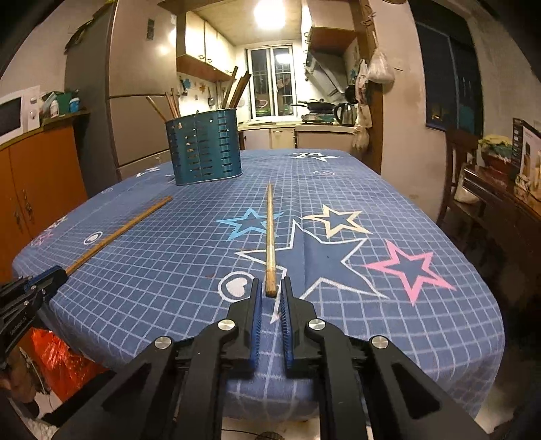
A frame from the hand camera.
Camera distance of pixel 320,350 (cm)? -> 6.7cm
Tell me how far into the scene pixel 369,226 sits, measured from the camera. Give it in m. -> 0.200m
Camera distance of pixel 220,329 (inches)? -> 2.9in
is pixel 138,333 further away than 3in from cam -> yes
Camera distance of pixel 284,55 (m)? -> 2.577m
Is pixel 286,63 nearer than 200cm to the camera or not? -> no
